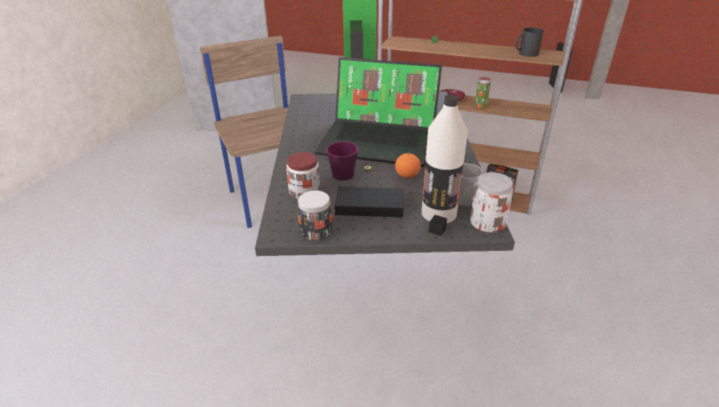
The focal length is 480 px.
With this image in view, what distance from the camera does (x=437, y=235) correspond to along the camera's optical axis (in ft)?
3.748

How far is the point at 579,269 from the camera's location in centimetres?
226.6

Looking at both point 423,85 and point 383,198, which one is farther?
point 423,85

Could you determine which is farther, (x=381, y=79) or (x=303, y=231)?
(x=381, y=79)

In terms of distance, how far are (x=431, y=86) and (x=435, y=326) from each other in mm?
1001

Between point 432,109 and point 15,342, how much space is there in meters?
1.887

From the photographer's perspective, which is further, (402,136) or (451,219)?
(402,136)

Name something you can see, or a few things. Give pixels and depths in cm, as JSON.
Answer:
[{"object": "jar", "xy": [303, 174], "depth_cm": 121.7}, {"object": "box", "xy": [370, 202], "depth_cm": 120.5}, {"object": "laptop", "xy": [384, 108], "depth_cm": 159.1}]

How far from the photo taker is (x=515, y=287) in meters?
2.169

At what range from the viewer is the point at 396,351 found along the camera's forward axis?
188.8 centimetres

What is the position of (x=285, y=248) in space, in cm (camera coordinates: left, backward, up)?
(17.3, -111.7, -10.6)

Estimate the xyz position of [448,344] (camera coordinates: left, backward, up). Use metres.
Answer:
(-0.358, -1.913, -0.564)

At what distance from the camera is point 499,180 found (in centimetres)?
111.2

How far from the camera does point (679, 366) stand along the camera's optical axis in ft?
5.973

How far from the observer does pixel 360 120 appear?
63.84 inches

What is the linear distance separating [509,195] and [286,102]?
1.839 metres

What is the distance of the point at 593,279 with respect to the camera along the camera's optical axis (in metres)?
2.210

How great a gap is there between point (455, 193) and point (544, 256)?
4.620 feet
